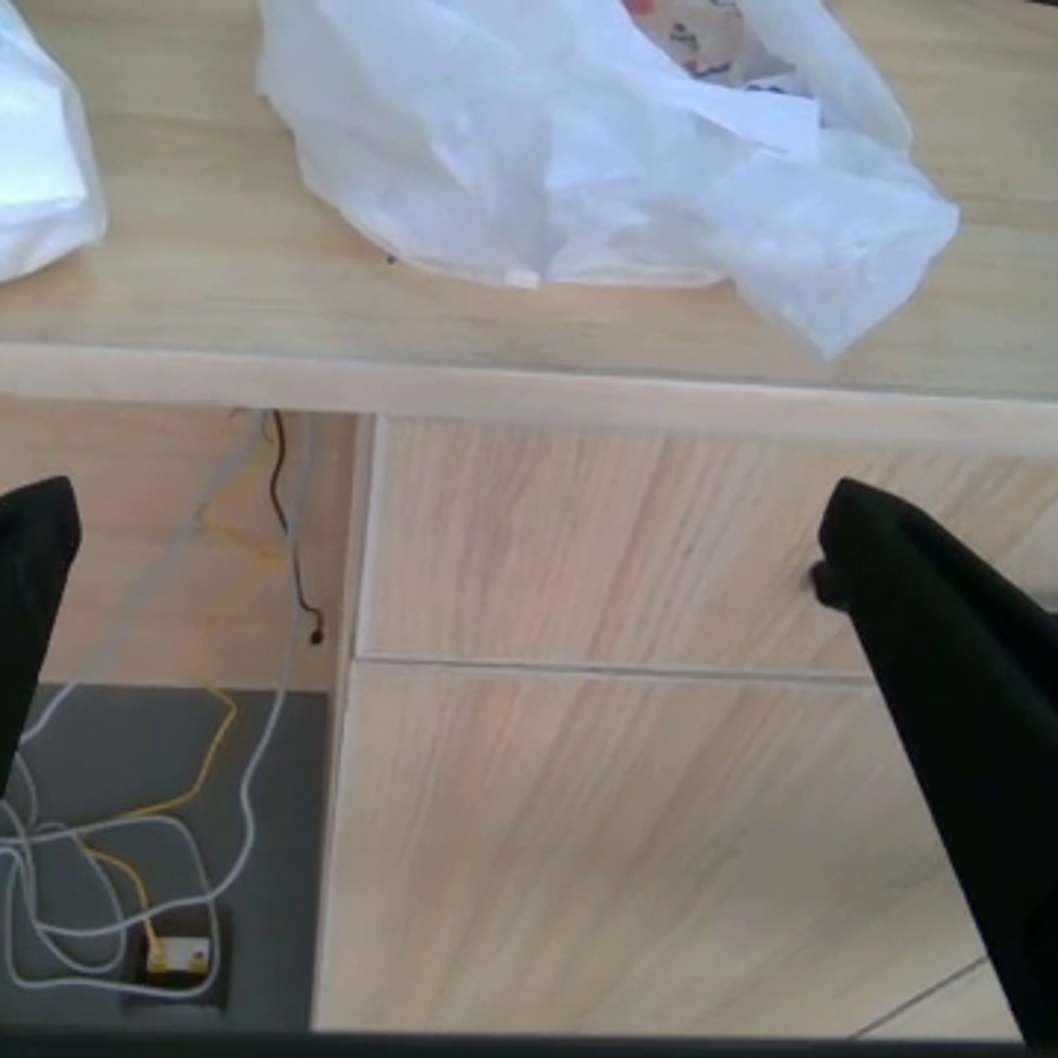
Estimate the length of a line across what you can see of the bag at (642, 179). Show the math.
Physical size ≈ 18.9 cm
Edge pixels: (304, 179), (927, 179)
Size in pixels = 927 − 304 = 623 px
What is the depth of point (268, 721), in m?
1.270
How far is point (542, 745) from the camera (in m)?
0.429
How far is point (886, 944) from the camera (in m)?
0.630
